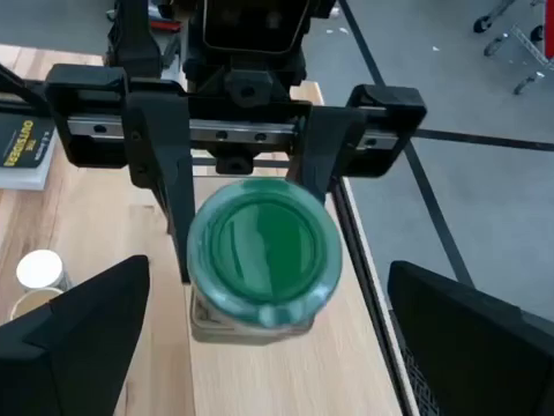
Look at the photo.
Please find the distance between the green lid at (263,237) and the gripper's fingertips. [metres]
About 0.012 metres.
